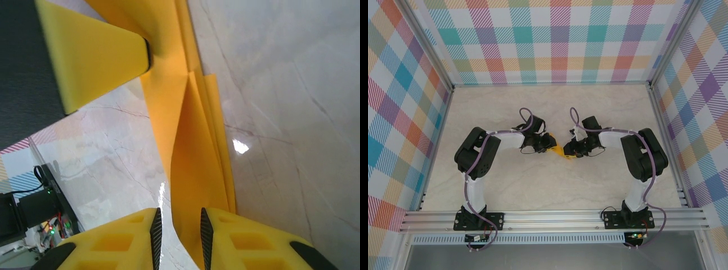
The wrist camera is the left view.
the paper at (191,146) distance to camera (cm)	9.6
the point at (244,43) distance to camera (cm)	7.1
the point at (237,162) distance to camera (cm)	8.6
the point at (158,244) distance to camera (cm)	8.7
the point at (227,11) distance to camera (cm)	7.2
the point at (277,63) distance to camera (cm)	6.5
